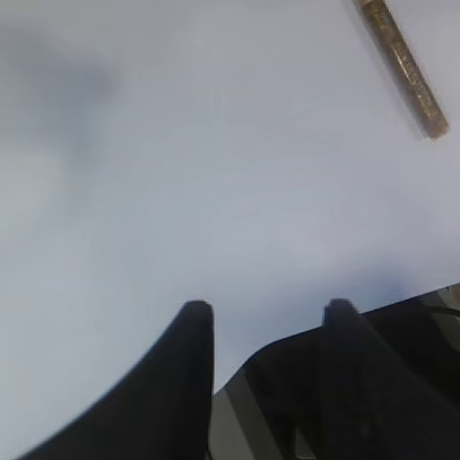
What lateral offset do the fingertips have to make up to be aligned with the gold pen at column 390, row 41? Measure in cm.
7.8 centimetres to the right
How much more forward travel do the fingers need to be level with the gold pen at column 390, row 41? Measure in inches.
~10.2 inches
